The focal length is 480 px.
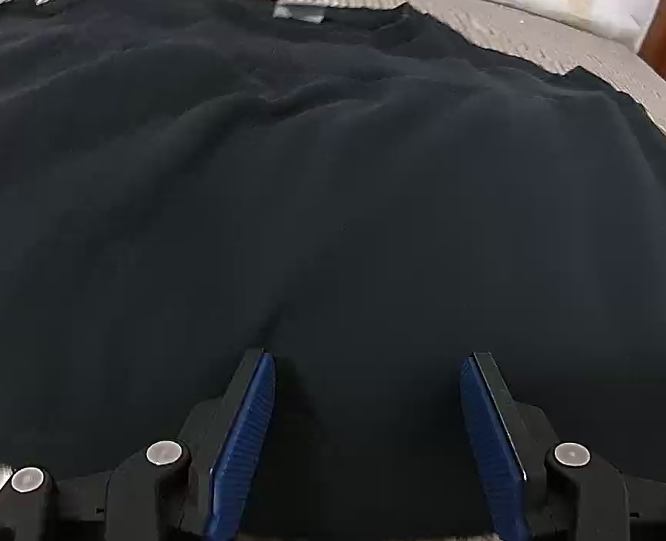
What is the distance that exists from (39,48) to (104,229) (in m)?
0.160

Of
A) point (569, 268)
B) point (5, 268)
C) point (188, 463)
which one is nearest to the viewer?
point (188, 463)

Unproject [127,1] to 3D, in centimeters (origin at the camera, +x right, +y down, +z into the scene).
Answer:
(-15.4, -19.1, 28.2)

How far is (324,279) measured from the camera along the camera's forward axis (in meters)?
0.138

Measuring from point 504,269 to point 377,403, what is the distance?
0.062 meters

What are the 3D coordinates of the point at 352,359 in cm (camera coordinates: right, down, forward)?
(0.5, 2.4, 12.5)

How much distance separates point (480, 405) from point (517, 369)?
0.034 metres

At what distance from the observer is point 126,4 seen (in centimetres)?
28.0

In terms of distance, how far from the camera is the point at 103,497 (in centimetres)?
7.0

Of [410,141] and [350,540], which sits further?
[410,141]

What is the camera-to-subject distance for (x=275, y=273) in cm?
13.8

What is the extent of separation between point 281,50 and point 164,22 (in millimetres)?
99

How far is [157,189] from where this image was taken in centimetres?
15.5

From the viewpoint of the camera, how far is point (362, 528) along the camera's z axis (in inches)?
4.23

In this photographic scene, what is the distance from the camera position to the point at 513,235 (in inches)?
6.15

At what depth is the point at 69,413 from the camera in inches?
4.35

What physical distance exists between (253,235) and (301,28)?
212 millimetres

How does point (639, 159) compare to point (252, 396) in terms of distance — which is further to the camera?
point (639, 159)

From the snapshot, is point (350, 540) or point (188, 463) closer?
point (188, 463)

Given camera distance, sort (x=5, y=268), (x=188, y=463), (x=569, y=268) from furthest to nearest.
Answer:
(x=569, y=268) → (x=5, y=268) → (x=188, y=463)

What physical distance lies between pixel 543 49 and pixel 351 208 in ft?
1.244

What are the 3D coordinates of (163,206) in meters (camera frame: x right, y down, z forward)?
(-0.057, -0.021, 0.151)

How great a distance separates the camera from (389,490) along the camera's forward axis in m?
0.112
